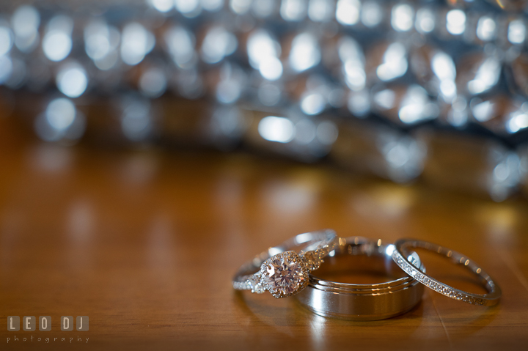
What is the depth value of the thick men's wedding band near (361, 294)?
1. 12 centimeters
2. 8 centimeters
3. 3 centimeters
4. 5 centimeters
1
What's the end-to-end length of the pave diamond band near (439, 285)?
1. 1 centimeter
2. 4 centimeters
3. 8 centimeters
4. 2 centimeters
4
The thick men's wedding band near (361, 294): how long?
2 centimeters
